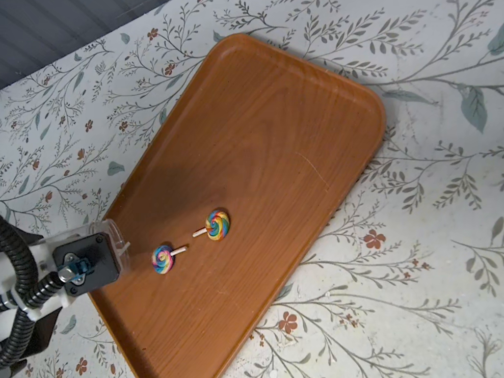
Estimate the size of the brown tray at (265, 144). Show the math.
True size ~ 30.7 cm
Opposite edges: (125, 357), (315, 66)
Size in pixels = sqrt((315 - 125)**2 + (357 - 66)**2) = 348 px
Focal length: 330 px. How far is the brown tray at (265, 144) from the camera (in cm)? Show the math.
Depth = focal length * true size / size in pixels = 330 * 30.7 / 348 = 29.1 cm
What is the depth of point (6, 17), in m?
0.484
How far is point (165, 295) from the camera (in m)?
0.319
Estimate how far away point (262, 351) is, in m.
0.265
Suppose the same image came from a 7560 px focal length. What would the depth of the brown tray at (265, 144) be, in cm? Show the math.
Depth = focal length * true size / size in pixels = 7560 * 30.7 / 348 = 666.9 cm
